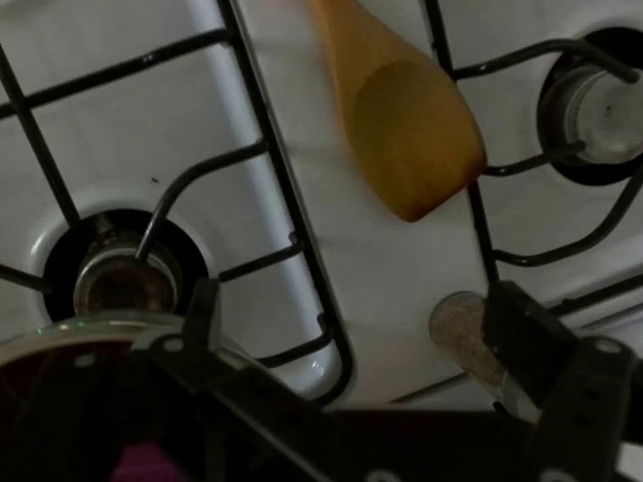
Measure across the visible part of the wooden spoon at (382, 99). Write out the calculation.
Real size ~ 6.2 cm
Edge pixels: (340, 121), (442, 69)
Apparent size = sqrt((442 - 340)**2 + (121 - 69)**2) = 114 px
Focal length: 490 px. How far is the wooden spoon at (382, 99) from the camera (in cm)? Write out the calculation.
Distance = focal length * real size / apparent size = 490 * 6.2 / 114 = 26.6 cm
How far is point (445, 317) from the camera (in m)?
0.298
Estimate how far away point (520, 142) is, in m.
0.317
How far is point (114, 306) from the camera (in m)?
0.292
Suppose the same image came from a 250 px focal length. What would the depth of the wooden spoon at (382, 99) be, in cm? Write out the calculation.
Distance = focal length * real size / apparent size = 250 * 6.2 / 114 = 13.6 cm
